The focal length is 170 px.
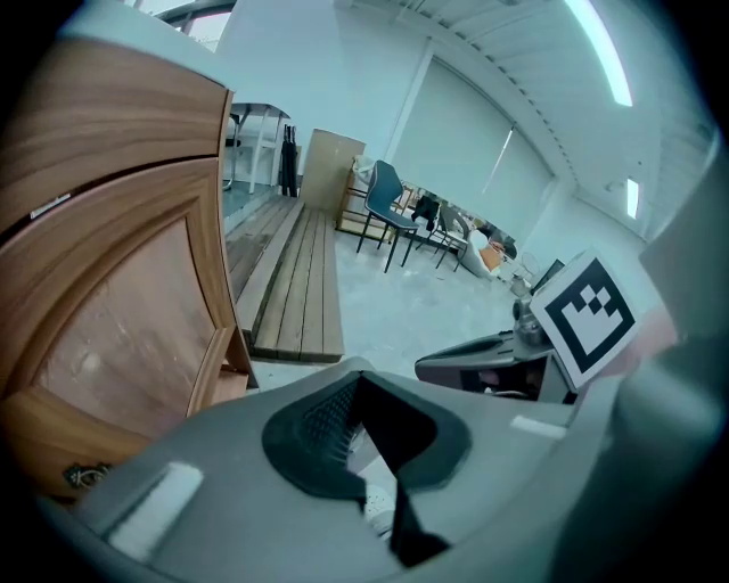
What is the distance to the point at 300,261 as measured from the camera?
3.326ft

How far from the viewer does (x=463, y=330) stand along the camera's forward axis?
117.2cm

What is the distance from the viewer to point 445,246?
8.690 ft

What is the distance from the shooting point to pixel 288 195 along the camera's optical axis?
1.767 metres

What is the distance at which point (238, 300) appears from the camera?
1.800ft

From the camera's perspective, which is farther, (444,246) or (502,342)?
(444,246)

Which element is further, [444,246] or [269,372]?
[444,246]

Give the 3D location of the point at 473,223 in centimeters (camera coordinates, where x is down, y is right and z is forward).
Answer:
(-111.5, 203.1, 258.6)

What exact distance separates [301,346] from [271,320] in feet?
0.544

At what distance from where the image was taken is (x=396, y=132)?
1.567m

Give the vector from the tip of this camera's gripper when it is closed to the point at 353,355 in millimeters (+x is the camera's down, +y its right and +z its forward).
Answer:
(262, -26, 642)

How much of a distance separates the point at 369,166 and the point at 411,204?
116.0 cm

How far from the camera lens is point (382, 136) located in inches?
62.75

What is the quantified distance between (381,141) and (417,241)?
1.474 metres

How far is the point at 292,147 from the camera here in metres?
1.470

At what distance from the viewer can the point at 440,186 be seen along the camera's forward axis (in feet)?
7.144

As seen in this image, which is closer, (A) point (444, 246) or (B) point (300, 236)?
(B) point (300, 236)

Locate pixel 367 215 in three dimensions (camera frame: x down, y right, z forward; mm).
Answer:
(-888, 121, 2041)

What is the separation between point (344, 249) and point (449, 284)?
117.2 centimetres

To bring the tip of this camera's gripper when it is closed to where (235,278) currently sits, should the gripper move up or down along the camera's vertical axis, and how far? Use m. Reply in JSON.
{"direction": "up", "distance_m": 0.089}

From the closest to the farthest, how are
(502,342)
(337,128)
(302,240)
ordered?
(502,342) < (302,240) < (337,128)

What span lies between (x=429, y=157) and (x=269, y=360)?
2.753 m

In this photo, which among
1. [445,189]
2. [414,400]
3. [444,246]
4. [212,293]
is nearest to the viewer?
[414,400]

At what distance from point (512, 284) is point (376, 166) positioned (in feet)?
11.611

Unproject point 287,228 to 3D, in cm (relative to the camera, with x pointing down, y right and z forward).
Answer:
(-40.3, -47.8, 109.5)

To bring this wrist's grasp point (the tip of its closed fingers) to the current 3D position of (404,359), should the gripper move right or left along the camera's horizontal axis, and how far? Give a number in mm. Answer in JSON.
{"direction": "right", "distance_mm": 234}

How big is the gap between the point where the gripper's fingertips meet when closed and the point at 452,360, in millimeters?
86
